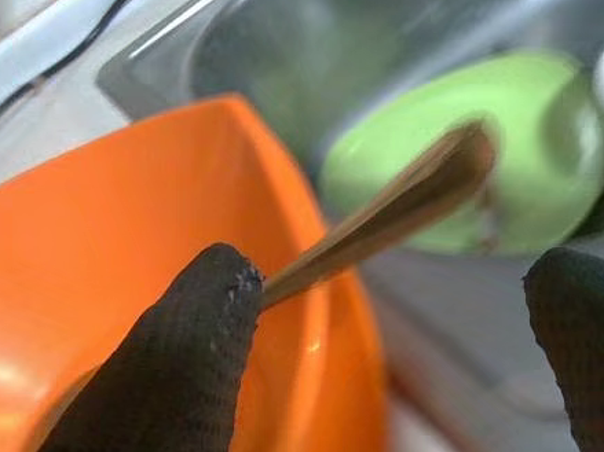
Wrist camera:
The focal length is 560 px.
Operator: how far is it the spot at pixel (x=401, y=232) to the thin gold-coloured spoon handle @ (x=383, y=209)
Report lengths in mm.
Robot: Around 6 mm.
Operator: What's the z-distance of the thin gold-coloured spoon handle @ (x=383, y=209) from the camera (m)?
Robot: Around 0.106 m.
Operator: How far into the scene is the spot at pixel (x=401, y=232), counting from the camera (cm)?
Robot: Around 10.6 cm.
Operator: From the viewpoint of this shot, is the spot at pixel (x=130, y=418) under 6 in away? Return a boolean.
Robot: True
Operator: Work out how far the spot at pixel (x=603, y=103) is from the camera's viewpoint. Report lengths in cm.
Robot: Around 35.2 cm.
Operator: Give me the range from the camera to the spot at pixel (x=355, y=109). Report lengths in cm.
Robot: Around 48.8 cm.
